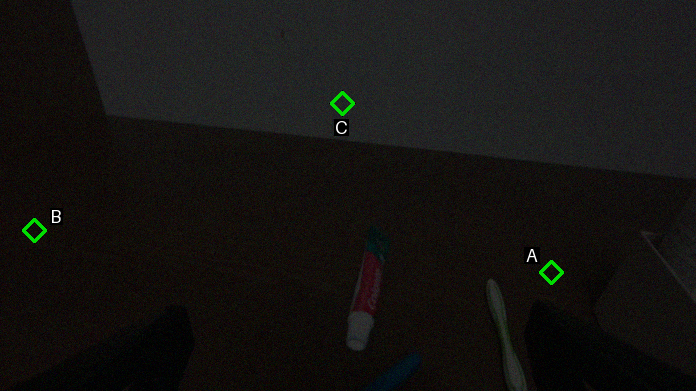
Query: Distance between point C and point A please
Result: Approx. 396 mm.
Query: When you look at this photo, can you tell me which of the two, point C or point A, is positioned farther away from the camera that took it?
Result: Point C.
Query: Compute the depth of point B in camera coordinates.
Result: Approx. 377 mm.
